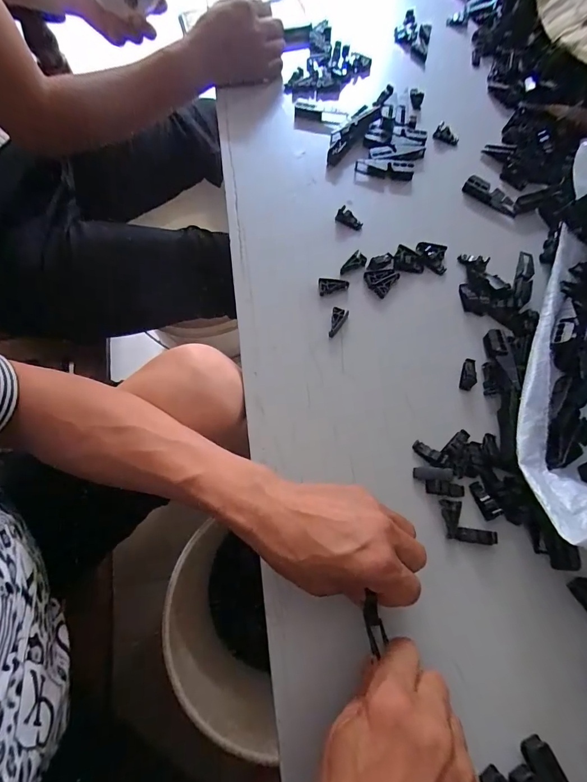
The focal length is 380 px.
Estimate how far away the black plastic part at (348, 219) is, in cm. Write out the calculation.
Edge pixels: (336, 212), (362, 224)
Actual size ≈ 3.0 cm
Size in the image = √((362 - 336)² + (224 - 212)²) = 29 px
Depth = focal length · actual size / size in the image = 380 · 3.0 / 29 = 39.3 cm
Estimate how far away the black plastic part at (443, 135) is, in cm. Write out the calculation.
Edge pixels: (436, 128), (456, 145)
Actual size ≈ 3.2 cm
Size in the image = √((456 - 436)² + (145 - 128)²) = 26 px
Depth = focal length · actual size / size in the image = 380 · 3.2 / 26 = 46.8 cm
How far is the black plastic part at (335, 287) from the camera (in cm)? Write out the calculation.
Edge pixels: (318, 286), (349, 286)
Actual size ≈ 3.1 cm
Size in the image = 349 - 318 = 31 px
Depth = focal length · actual size / size in the image = 380 · 3.1 / 31 = 38.0 cm
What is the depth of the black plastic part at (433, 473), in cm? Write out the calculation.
Edge pixels: (412, 474), (454, 474)
Actual size ≈ 3.4 cm
Size in the image = 454 - 412 = 42 px
Depth = focal length · actual size / size in the image = 380 · 3.4 / 42 = 30.8 cm
